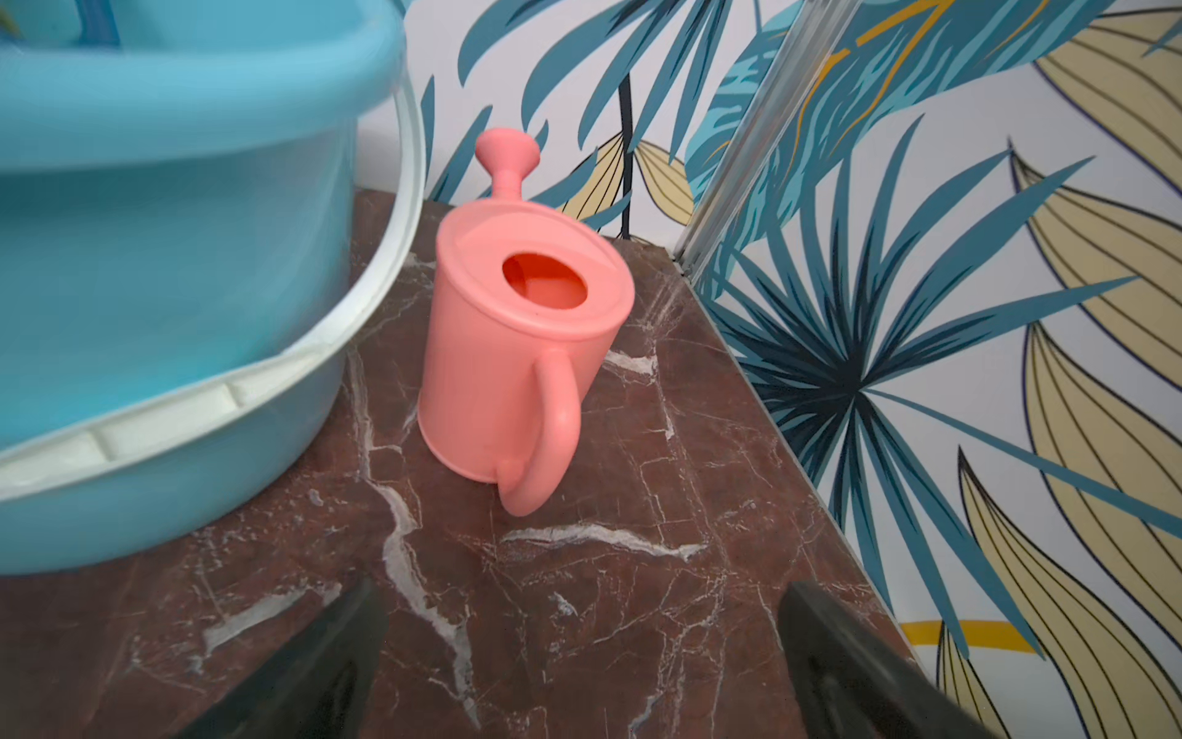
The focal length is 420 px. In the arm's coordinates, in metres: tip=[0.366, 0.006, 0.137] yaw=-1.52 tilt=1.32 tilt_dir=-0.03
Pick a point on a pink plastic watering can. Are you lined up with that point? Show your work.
Pink plastic watering can: pixel (505, 345)
Going straight down, the gripper lands at: (488, 721)
Offset right in the picture ≈ -0.029 m, ignoring height (the point only appears right of the landing spot because of the viewpoint)
Offset up in the picture ≈ 0.097 m
Picture right, in the arm's axes = (cos(yaw), sin(yaw)) = (cos(-1.52), sin(-1.52)) = (0.051, -0.999)
Picture up, in the arm's axes = (-sin(yaw), cos(yaw)) = (0.999, 0.051)
Move = offset right × picture right + offset up × picture up = -0.029 × (0.051, -0.999) + 0.097 × (0.999, 0.051) = (0.095, 0.034) m
Target = tip + move = (0.366, 0.006) + (0.095, 0.034) = (0.461, 0.040) m
Length of the move = √(0.095² + 0.034²) = 0.101 m
Lined up (within 0.02 m)? 0.101 ≥ 0.02, so no
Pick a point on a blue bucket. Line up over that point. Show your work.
Blue bucket: pixel (160, 256)
Going straight down, the gripper lands at: (488, 721)
Offset right in the picture ≈ -0.109 m
Offset up in the picture ≈ 0.047 m
Picture right, in the arm's axes = (cos(yaw), sin(yaw)) = (cos(-1.52), sin(-1.52)) = (0.051, -0.999)
Picture up, in the arm's axes = (-sin(yaw), cos(yaw)) = (0.999, 0.051)
Move = offset right × picture right + offset up × picture up = -0.109 × (0.051, -0.999) + 0.047 × (0.999, 0.051) = (0.041, 0.111) m
Target = tip + move = (0.366, 0.006) + (0.041, 0.111) = (0.407, 0.117) m
Length of the move = √(0.041² + 0.111²) = 0.118 m
Lined up before moving (within 0.02 m)? 0.118 ≥ 0.02, so no
